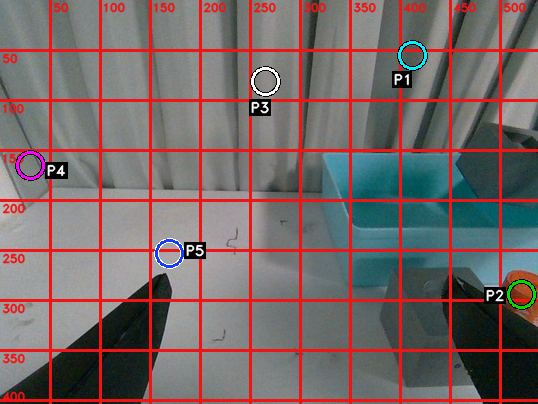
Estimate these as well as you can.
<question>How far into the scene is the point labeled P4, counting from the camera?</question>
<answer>Roughly 24.4 inches</answer>
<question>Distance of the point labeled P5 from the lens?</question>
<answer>Roughly 20.2 inches</answer>
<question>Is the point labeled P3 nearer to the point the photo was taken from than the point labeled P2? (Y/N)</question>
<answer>N</answer>
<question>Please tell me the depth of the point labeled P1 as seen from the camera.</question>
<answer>Roughly 21.4 inches</answer>
